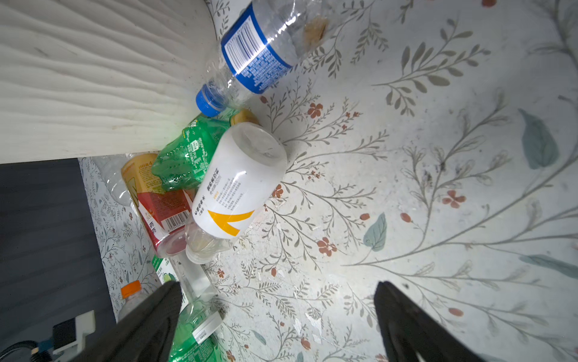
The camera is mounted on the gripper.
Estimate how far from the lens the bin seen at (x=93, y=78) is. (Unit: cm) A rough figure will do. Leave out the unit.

16

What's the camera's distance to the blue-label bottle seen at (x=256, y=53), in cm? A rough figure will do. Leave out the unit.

16

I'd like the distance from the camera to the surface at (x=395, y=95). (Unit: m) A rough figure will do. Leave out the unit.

0.16

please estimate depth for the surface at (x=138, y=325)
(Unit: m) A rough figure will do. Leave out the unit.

0.07

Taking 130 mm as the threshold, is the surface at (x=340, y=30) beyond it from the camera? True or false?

true

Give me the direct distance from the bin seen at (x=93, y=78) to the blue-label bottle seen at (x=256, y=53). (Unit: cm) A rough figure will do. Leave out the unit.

13

